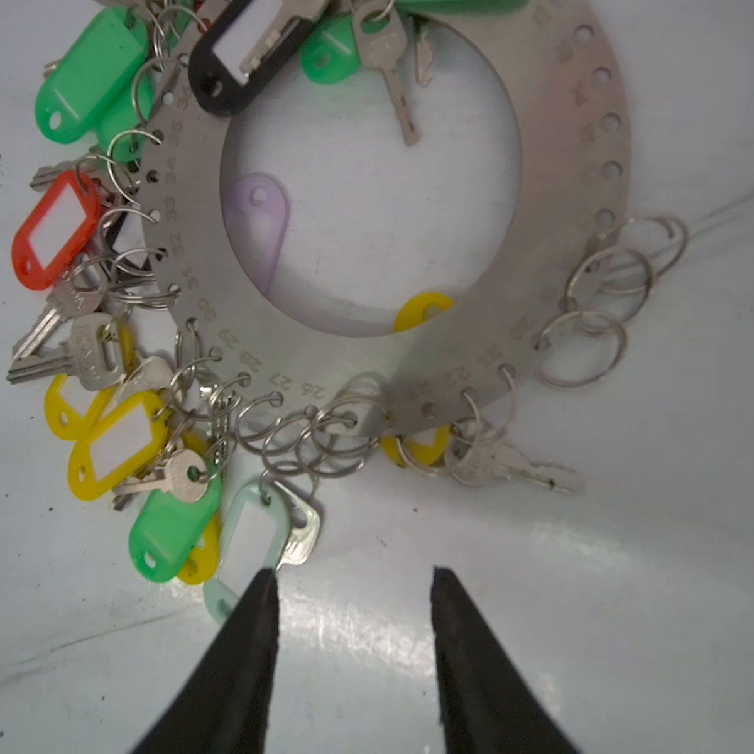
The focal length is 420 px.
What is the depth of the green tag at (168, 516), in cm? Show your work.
Actual size ≈ 2.2 cm
Edge pixels: (145, 503), (200, 535)
Size in pixels = √((200 - 145)² + (535 - 503)²) = 64 px
Depth = focal length · actual size / size in pixels = 420 · 2.2 / 64 = 14.4 cm
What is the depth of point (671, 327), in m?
0.11
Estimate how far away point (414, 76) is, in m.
0.13
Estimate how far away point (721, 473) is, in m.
0.11
